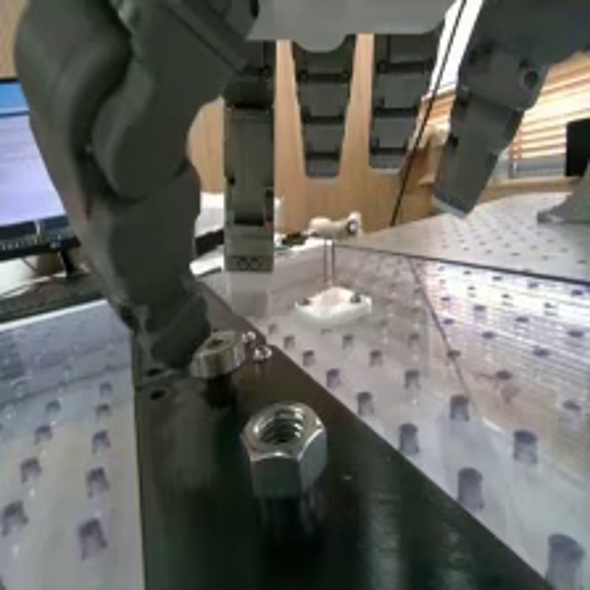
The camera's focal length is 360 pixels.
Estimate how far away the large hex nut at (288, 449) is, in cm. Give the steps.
True size ≈ 1.8 cm
Opposite edges: (249, 453), (325, 446)
Size in the image = sqrt((325 - 249)^2 + (453 - 446)^2) = 76 px
Depth = focal length * true size / size in the image = 360 * 1.8 / 76 = 8.5 cm
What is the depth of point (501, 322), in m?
0.186
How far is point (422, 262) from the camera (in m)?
0.321
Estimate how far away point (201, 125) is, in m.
2.442
